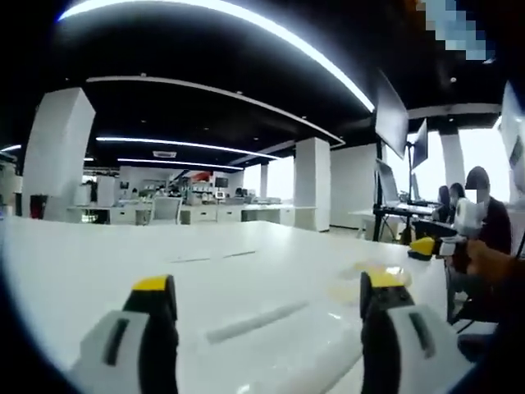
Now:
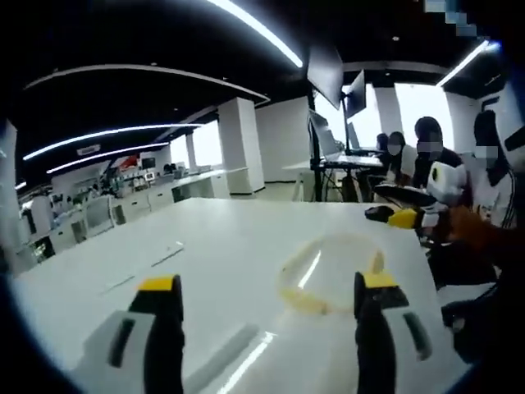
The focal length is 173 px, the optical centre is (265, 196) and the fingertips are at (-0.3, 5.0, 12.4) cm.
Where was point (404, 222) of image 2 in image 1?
[425, 248]
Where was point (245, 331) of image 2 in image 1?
[292, 307]
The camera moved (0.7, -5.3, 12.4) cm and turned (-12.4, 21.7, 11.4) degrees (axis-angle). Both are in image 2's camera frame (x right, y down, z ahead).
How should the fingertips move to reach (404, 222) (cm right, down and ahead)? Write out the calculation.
Match in image 1: (425, 248)
Lens distortion: too large to triangulate
Depth by eye ~ 18.4 cm
Right of the camera ~ 19.9 cm
Down from the camera ~ 3.7 cm
Offset = (right, down, depth) - fingertips = (19.9, 3.7, 18.4) - (-0.3, 5.0, 12.4) = (20.2, -1.3, 6.0) cm
Is that point where the fingertips would close? no
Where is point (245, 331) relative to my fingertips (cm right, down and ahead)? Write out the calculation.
Match in image 1: (292, 307)
Lens distortion: too large to triangulate
Depth by eye ~ 17.6 cm
Right of the camera ~ -2.6 cm
Down from the camera ~ 17.7 cm
Offset = (right, down, depth) - fingertips = (-2.6, 17.7, 17.6) - (-0.3, 5.0, 12.4) = (-2.3, 12.7, 5.2) cm
Is that point where the fingertips would close? no
